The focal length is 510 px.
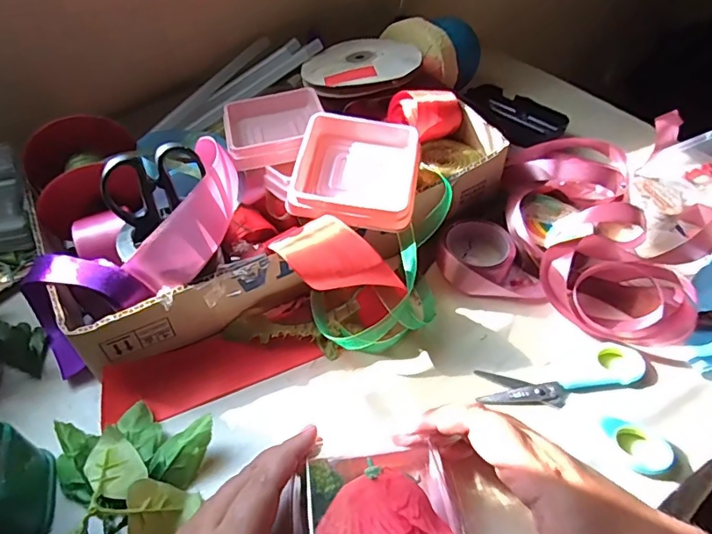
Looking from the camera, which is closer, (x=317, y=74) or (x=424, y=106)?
(x=424, y=106)

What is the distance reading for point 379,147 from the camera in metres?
0.41

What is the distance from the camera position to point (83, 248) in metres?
0.36

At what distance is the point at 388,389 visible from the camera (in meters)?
0.35

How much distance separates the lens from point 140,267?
1.078ft

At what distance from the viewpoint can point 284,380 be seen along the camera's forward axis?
0.36m

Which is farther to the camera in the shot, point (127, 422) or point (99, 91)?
point (99, 91)

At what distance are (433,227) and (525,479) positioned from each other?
0.608ft

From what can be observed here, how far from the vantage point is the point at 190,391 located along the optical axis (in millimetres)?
348

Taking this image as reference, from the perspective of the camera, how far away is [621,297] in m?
0.40

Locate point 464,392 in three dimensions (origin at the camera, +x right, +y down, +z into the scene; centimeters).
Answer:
(7.3, 8.5, 35.1)

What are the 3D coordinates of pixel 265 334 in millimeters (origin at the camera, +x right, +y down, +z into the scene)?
(-66, 49, 367)

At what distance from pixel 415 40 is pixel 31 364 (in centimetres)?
44.4

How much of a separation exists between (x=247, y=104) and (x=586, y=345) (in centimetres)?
34.9

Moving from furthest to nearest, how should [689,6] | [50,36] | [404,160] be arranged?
[689,6] > [50,36] > [404,160]

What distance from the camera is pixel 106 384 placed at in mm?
334

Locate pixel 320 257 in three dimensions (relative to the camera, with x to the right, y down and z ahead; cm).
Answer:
(-2.3, -0.6, 32.6)

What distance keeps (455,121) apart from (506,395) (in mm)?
240

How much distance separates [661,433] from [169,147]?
0.36 metres

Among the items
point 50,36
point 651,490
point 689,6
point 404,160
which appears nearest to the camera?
point 651,490

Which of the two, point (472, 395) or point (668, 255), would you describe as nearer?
point (472, 395)

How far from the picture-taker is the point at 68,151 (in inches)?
15.87

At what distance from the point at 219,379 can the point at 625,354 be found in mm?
288
